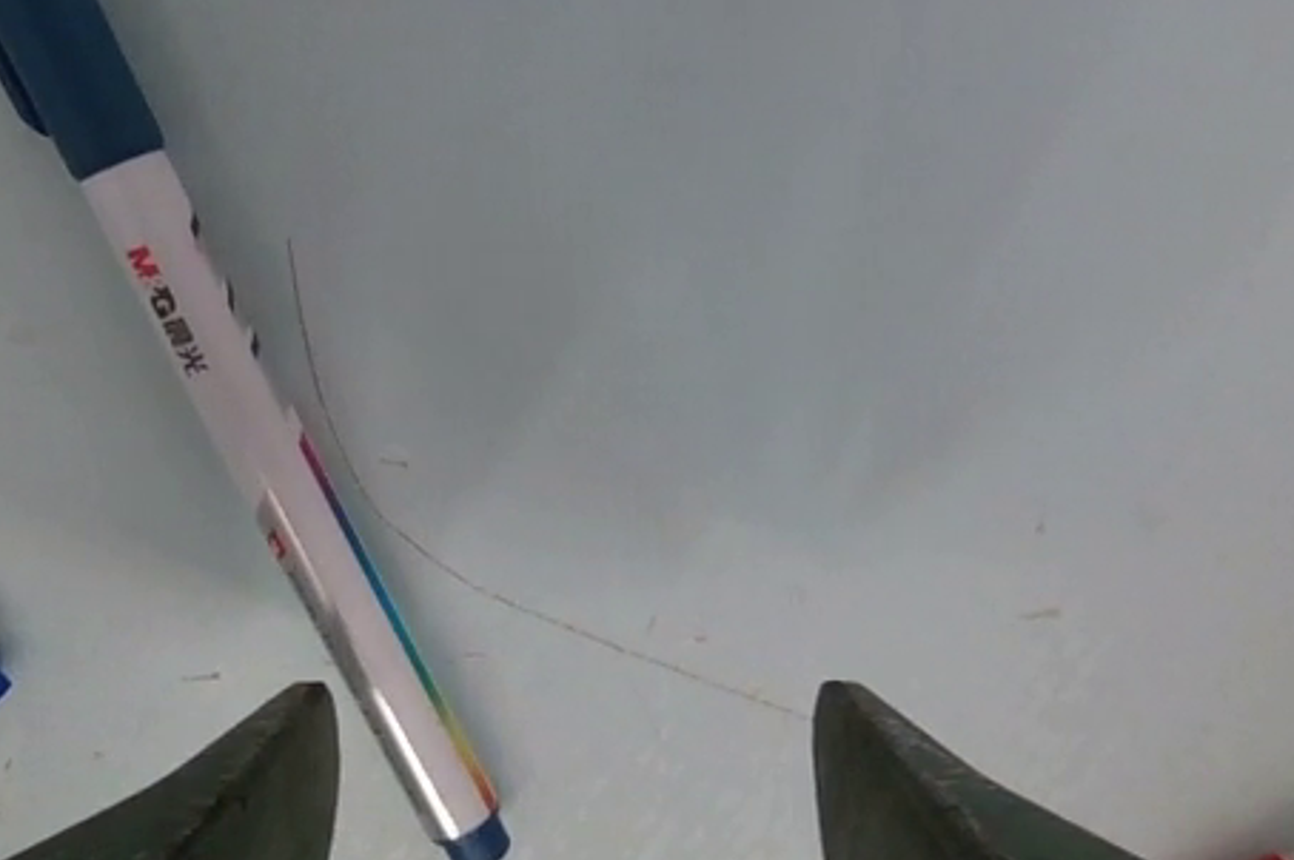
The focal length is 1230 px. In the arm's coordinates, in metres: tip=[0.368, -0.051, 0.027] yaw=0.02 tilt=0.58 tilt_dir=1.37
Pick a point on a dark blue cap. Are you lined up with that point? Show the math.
Dark blue cap: at (52, 29)
Spot straight below the gripper: (556, 648)
Gap right in the image ~ -0.053 m
Gap up in the image ~ 0.077 m
Image right, in the arm's axes = (cos(yaw), sin(yaw)) = (cos(0.02), sin(0.02)) = (1.000, 0.020)
Image up, in the arm's axes = (-sin(yaw), cos(yaw)) = (-0.020, 1.000)
Move = gap right * image right + gap up * image up = -0.053 * (1.000, 0.020) + 0.077 * (-0.020, 1.000) = (-0.055, 0.076) m
Goal = tip + move = (0.368, -0.051) + (-0.055, 0.076) = (0.313, 0.025) m
Length of the move = sqrt((-0.055)**2 + 0.076**2) = 0.094 m
Lined up (within 0.02 m)? 0.094 >= 0.02, so no
